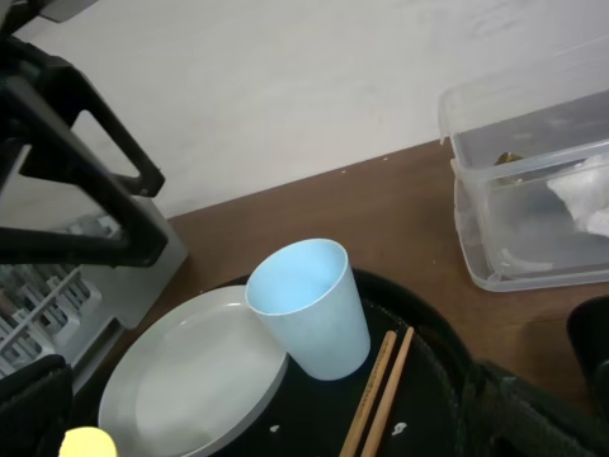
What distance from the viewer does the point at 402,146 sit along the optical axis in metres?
0.605

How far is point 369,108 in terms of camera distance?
0.582m

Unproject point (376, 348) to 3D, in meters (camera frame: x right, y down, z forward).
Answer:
(0.053, 0.090, 0.316)

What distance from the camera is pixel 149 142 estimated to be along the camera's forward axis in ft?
2.212

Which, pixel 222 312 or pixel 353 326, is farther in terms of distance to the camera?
pixel 222 312

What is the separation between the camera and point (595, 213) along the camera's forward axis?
0.971 feet

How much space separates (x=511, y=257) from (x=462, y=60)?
1.030 ft

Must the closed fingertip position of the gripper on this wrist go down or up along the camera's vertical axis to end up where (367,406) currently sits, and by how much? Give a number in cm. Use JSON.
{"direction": "down", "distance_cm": 8.2}

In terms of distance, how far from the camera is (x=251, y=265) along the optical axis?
0.499 metres

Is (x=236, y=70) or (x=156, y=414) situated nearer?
(x=156, y=414)

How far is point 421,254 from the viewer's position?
0.398 meters

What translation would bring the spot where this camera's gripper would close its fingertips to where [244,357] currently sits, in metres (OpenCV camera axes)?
(-0.045, 0.080, 0.268)

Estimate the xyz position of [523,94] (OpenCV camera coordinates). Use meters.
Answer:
(0.195, -0.120, 0.387)

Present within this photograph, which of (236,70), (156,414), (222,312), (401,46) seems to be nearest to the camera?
(156,414)

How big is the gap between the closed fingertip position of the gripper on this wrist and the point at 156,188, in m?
0.181

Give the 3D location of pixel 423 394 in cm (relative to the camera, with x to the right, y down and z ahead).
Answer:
(7.5, 10.6, 27.2)

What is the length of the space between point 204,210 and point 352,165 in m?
0.271

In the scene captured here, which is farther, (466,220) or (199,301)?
(199,301)

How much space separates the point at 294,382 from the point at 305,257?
9.8cm

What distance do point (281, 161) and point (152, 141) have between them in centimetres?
22.2

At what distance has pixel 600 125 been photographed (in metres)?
0.407

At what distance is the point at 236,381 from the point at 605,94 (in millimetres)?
410

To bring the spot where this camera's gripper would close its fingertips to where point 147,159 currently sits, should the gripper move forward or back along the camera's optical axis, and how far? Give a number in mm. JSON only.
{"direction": "forward", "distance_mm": 145}

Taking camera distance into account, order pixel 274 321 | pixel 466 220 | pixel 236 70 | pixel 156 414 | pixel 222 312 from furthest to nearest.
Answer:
pixel 236 70 > pixel 222 312 > pixel 466 220 > pixel 156 414 > pixel 274 321

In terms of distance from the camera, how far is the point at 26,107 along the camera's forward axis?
11.7cm

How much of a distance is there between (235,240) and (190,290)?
10.0 cm

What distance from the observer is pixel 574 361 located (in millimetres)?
261
